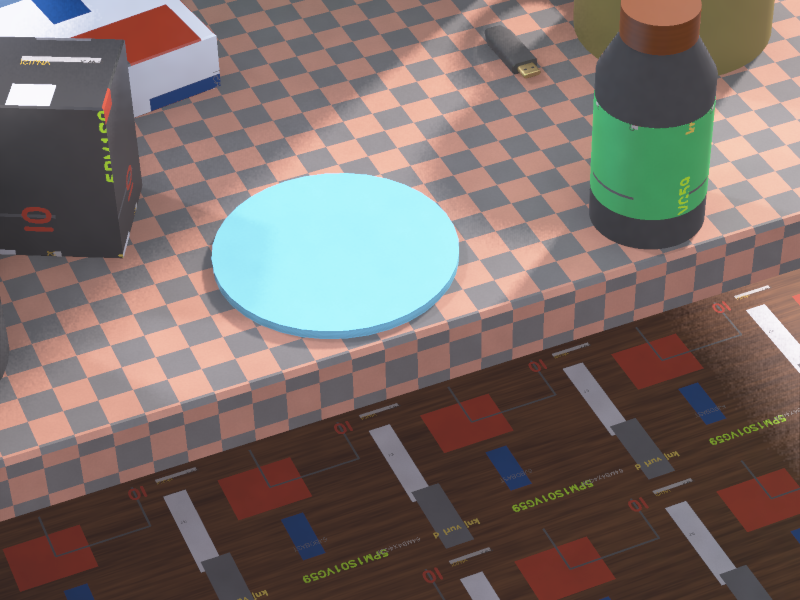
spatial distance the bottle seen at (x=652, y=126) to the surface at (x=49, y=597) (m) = 0.85
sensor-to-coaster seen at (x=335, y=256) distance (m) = 0.86
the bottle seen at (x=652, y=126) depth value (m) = 0.82
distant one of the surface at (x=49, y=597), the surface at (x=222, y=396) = surface at (x=49, y=597)
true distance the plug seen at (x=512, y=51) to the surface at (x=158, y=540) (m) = 0.73
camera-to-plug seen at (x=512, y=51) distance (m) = 0.96
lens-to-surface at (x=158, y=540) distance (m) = 1.59
